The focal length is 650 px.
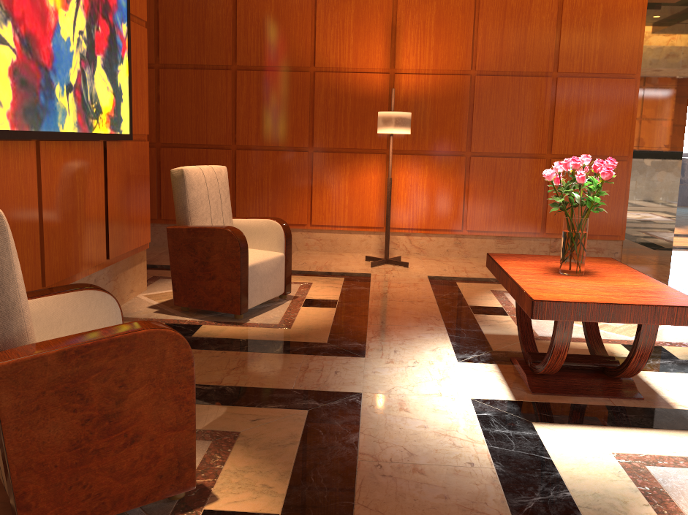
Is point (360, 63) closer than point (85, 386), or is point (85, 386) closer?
point (85, 386)

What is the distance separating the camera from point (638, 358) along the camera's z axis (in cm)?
292

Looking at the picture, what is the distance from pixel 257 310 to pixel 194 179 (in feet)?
3.23

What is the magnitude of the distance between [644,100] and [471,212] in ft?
6.55

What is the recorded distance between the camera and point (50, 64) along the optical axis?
3.16 meters

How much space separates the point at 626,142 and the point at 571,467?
487 cm

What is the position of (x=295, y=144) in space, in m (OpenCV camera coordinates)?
(-0.50, -1.16, 6.61)

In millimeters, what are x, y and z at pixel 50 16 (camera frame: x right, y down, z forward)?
(-1439, -1184, 3134)

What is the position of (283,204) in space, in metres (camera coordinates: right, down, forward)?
(-0.63, -0.56, 6.73)

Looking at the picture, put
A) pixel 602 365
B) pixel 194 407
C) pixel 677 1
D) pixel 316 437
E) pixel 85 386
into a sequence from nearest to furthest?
1. pixel 85 386
2. pixel 194 407
3. pixel 316 437
4. pixel 602 365
5. pixel 677 1

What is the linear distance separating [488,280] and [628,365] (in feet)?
8.81

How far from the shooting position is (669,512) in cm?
214

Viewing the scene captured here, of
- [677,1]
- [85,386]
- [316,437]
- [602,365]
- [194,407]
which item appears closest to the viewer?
[85,386]

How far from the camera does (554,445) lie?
2583 millimetres

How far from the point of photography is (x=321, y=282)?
17.7 ft

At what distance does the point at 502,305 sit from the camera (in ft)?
15.7

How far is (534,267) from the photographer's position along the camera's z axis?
11.2ft

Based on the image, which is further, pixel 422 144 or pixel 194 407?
pixel 422 144

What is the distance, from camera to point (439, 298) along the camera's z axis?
16.2ft

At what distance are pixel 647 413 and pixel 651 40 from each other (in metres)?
4.68

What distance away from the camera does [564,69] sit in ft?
20.8

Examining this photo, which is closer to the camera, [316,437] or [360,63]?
[316,437]

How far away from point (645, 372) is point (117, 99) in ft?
11.2
